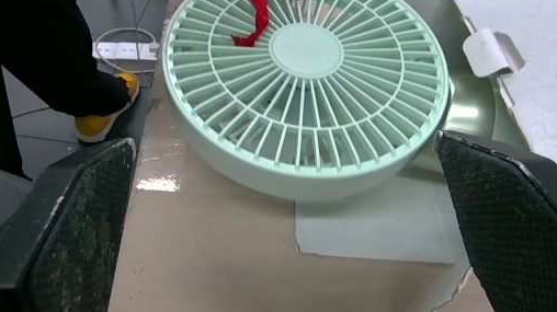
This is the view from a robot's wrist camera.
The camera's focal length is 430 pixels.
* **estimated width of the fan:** 138 millimeters
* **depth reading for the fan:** 214 millimeters
